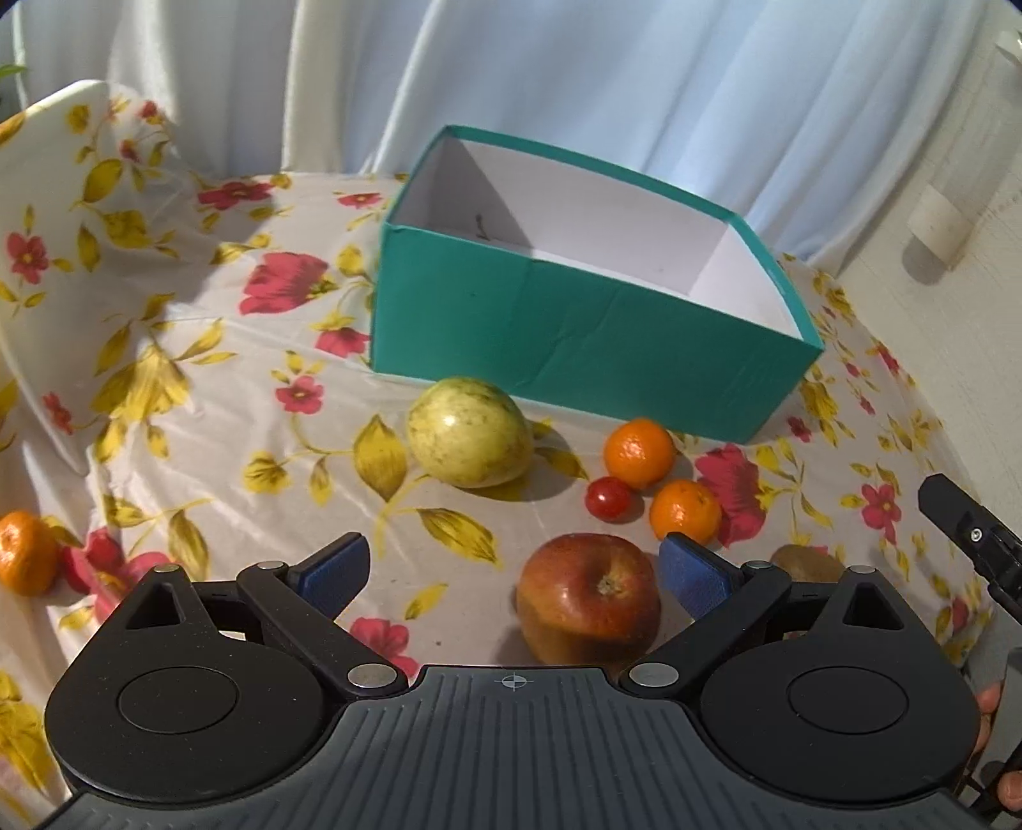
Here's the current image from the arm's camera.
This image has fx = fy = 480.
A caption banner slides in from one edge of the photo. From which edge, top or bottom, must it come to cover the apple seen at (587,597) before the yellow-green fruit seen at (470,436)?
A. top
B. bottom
B
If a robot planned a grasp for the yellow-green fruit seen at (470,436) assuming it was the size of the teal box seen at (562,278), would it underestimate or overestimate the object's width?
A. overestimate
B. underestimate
A
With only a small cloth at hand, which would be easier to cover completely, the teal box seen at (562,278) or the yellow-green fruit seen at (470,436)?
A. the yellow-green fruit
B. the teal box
A
